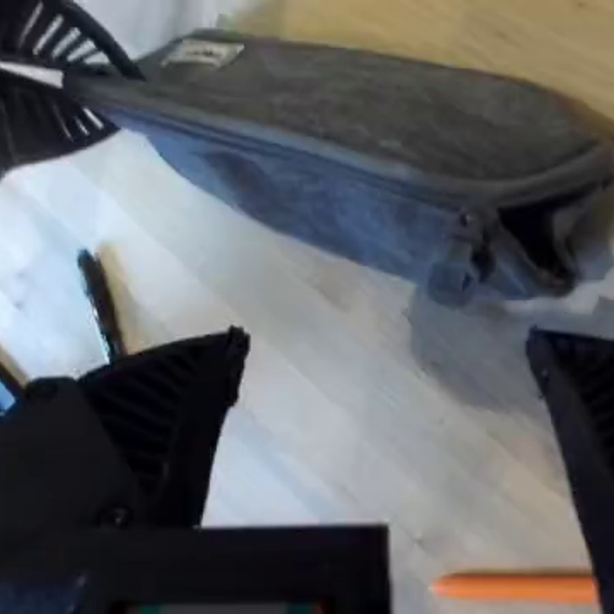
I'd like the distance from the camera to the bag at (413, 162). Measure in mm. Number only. 193
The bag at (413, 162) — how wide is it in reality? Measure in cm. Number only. 8.1
